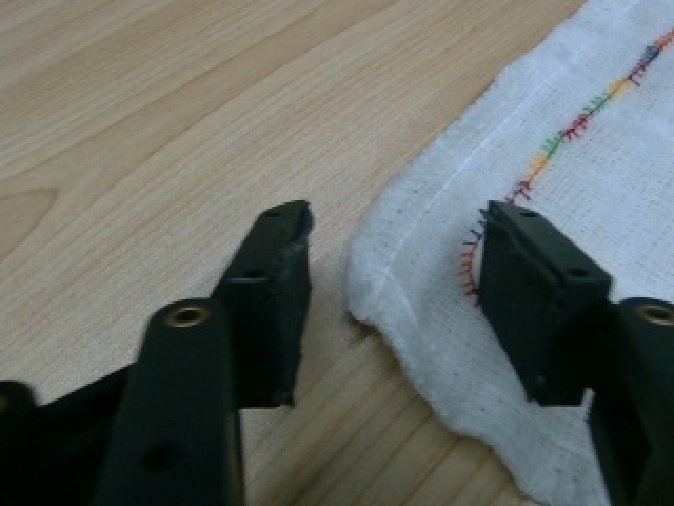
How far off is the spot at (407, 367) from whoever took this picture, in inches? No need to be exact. 4
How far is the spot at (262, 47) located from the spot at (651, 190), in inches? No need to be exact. 5
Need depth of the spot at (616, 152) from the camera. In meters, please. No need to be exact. 0.12
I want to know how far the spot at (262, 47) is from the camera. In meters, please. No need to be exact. 0.15
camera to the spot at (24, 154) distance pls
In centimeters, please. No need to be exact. 13
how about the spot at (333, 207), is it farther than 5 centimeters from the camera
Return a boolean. True
